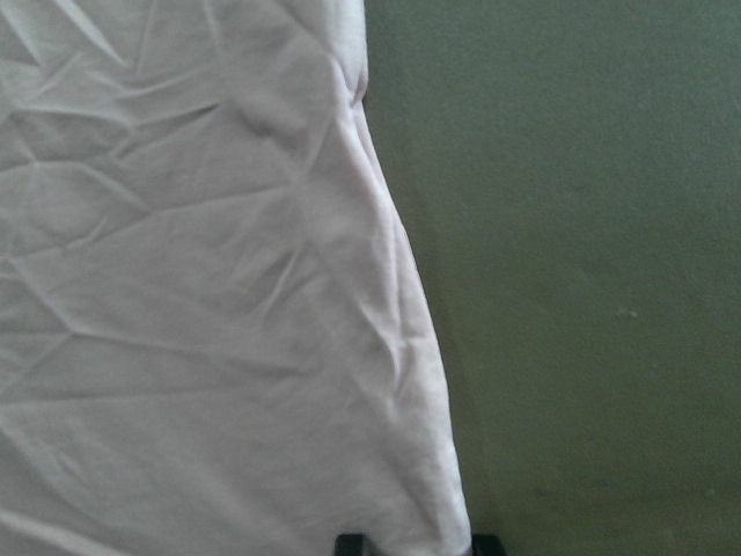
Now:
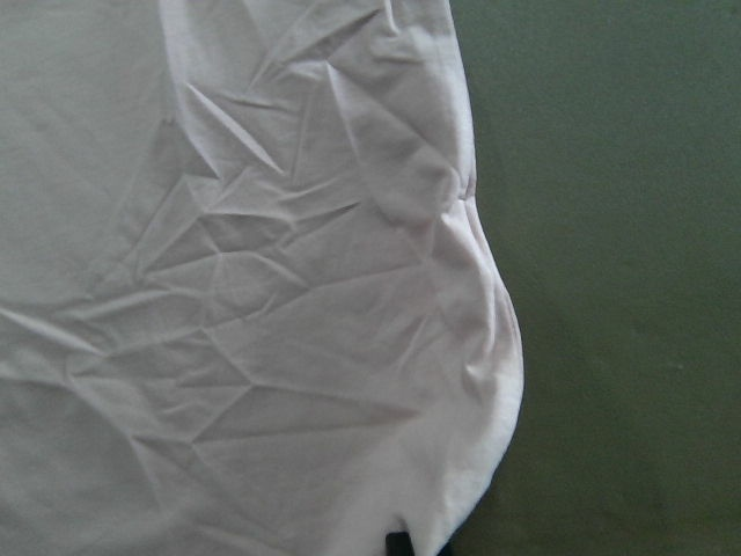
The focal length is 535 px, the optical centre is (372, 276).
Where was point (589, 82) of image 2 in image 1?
out of view
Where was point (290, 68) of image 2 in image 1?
out of view
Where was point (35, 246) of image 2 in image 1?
out of view
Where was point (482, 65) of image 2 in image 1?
out of view
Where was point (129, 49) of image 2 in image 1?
out of view
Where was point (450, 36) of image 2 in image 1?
out of view
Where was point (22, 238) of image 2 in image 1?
out of view
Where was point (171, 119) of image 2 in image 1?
out of view
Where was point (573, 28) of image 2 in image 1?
out of view
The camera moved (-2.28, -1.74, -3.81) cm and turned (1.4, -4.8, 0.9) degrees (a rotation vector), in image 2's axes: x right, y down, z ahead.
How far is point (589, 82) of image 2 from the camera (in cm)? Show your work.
Match in image 1: out of view, so can't triangulate
Estimated depth: about 19.0 cm
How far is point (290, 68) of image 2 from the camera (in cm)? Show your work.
Match in image 1: out of view, so can't triangulate
Estimated depth: about 20.2 cm
